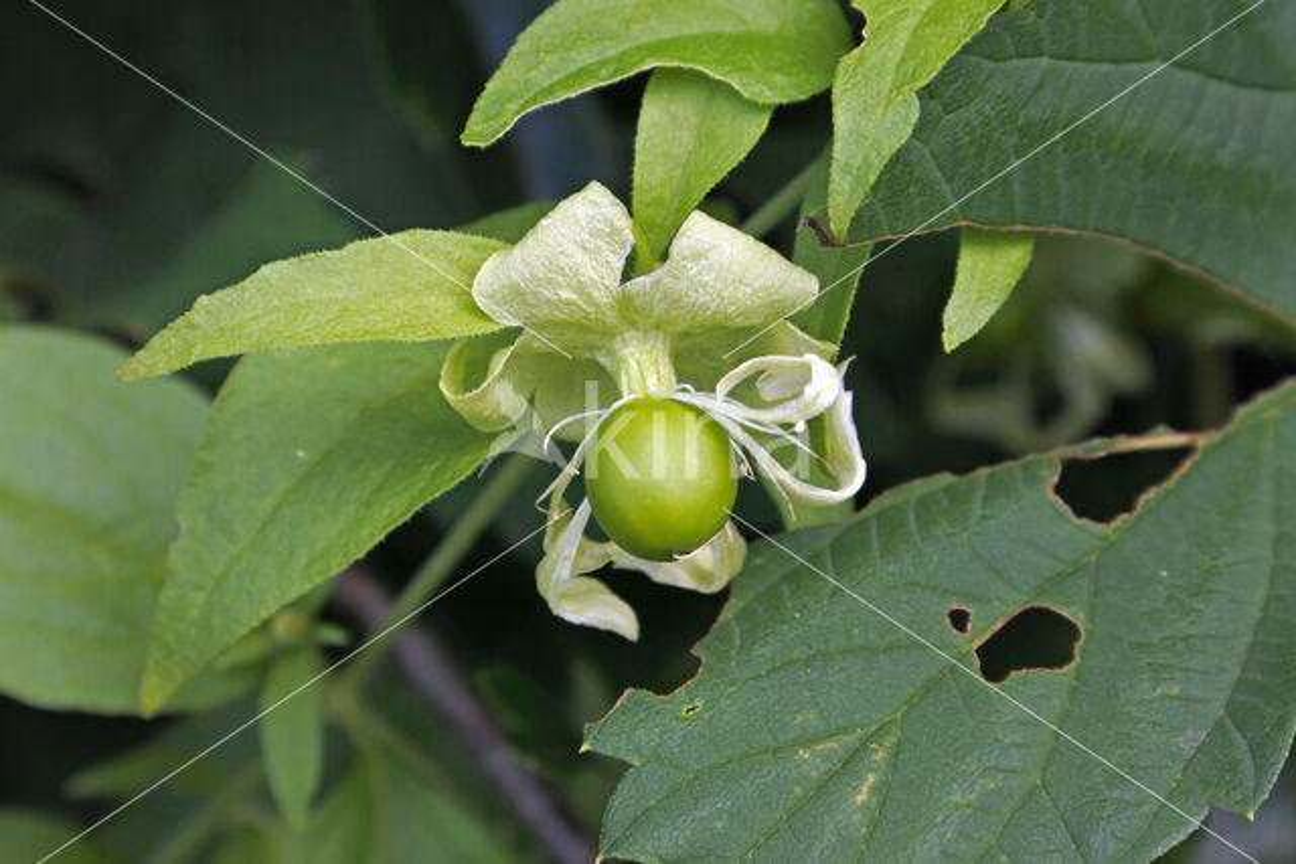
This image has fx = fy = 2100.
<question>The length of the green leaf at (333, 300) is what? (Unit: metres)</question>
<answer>~0.021 metres</answer>
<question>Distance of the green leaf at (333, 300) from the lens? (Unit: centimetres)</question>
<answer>~10.9 centimetres</answer>
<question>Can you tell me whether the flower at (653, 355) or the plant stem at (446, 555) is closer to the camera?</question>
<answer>The flower</answer>
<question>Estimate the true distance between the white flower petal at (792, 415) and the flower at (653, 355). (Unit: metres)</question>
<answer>~0.009 metres</answer>
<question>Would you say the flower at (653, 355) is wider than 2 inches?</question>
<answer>No</answer>
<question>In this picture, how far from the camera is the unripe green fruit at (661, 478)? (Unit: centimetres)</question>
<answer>~11.1 centimetres</answer>
